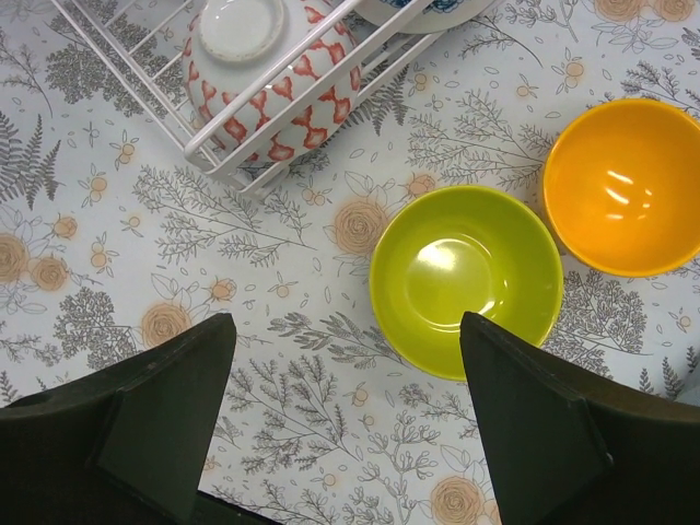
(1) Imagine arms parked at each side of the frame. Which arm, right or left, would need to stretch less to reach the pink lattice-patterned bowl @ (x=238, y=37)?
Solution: left
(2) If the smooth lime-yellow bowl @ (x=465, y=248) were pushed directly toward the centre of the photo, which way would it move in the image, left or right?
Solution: left
